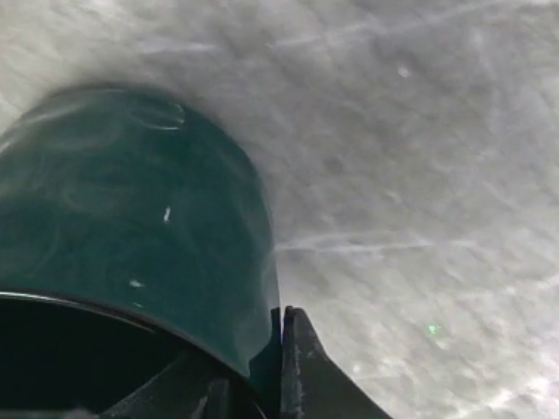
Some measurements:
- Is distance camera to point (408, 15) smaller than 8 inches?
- Yes.
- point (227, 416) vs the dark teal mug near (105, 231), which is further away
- The dark teal mug near (105, 231), I'd say.
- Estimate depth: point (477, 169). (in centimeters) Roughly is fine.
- Point (477, 169) sits about 16 centimeters away.
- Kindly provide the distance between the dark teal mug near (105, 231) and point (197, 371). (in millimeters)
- It comes to 30 millimeters.
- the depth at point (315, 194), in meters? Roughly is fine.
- Maybe 0.17 meters.
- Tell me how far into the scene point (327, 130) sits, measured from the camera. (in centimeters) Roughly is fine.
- Depth: 16 centimeters.
